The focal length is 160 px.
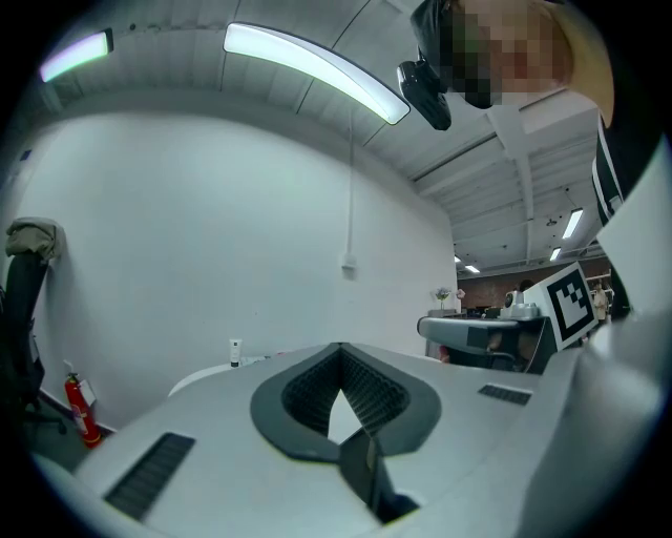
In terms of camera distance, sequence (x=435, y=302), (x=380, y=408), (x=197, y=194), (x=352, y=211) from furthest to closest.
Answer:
(x=435, y=302), (x=352, y=211), (x=197, y=194), (x=380, y=408)

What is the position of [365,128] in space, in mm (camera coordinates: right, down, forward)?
(271, -1255, 1149)

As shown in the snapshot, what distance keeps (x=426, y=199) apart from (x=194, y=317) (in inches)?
97.26

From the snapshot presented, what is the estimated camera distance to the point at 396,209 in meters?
1.396

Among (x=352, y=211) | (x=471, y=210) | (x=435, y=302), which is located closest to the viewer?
(x=352, y=211)

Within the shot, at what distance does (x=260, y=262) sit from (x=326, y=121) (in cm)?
134.8

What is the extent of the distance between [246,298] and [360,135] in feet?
5.348

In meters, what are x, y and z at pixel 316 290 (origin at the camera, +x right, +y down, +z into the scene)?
(-0.110, 0.132, 0.885)

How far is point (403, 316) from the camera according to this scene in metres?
1.217

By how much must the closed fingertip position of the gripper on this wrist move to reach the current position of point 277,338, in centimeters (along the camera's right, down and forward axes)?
(-30.3, 31.0, 62.7)

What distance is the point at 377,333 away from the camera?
1053mm

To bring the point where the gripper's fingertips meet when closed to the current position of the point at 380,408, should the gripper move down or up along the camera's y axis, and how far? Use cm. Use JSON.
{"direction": "down", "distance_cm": 2.2}

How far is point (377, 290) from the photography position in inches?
43.91

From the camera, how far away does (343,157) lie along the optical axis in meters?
1.167

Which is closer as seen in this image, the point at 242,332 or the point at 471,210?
the point at 242,332

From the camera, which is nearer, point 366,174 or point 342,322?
point 342,322

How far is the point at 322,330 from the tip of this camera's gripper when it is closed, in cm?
81.8

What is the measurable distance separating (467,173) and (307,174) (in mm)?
1594

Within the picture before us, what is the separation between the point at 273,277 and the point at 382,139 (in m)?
1.554

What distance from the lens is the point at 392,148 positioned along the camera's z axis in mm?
1321

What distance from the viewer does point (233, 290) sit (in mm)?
674

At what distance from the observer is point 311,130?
1.047 meters

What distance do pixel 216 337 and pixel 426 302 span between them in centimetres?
167.4

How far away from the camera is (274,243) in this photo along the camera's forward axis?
2.641ft

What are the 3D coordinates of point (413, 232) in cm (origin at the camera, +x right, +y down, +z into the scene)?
(77.5, -34.8, 148.0)

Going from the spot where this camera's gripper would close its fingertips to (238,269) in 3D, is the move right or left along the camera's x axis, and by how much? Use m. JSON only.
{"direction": "left", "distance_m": 0.479}

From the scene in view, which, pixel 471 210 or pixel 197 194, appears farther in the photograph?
pixel 471 210
